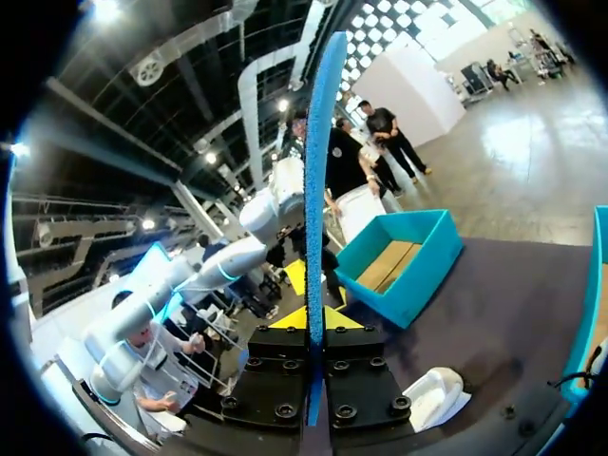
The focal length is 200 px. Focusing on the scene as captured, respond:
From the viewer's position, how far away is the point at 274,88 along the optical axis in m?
5.119

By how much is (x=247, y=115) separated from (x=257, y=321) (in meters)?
5.611

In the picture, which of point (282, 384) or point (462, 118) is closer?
point (282, 384)

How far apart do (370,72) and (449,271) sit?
20.335 ft

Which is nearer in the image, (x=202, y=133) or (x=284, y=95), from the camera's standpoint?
(x=202, y=133)

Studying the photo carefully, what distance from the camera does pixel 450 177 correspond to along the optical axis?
2449 millimetres

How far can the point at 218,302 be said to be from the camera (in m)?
4.208

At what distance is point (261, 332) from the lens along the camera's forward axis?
3.21 inches

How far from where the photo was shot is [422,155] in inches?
168.19

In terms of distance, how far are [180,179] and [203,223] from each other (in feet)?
6.096

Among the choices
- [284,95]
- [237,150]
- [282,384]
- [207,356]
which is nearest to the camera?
[282,384]

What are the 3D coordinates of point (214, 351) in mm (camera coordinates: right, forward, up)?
(-1843, 2771, -2115)

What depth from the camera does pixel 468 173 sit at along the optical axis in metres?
2.118

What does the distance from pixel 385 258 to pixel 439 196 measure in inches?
86.70

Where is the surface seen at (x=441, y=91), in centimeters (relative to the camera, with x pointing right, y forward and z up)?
(354.7, 381.3, 406.8)

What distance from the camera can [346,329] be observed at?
0.084m

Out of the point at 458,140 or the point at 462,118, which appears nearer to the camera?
the point at 458,140

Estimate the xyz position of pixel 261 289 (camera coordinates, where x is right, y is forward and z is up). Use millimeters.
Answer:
(-938, 3192, -937)

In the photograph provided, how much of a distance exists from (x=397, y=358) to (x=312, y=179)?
0.469m

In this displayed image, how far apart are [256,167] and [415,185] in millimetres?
5782

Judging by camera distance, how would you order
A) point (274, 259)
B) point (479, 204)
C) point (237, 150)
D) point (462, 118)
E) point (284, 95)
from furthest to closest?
1. point (237, 150)
2. point (284, 95)
3. point (462, 118)
4. point (479, 204)
5. point (274, 259)

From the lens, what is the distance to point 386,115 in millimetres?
2954

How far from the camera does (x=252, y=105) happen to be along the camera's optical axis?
4.831 m
